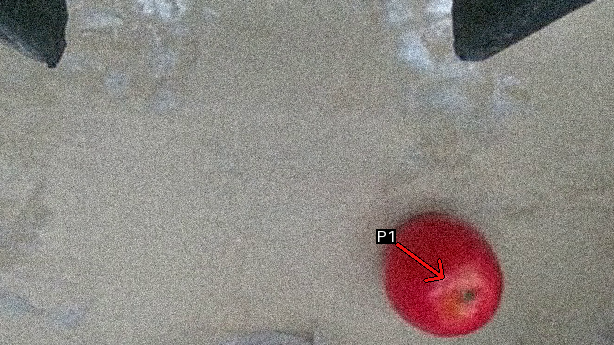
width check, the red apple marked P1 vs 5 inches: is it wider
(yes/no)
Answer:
no
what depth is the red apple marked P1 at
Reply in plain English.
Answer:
17.9 inches from the camera.
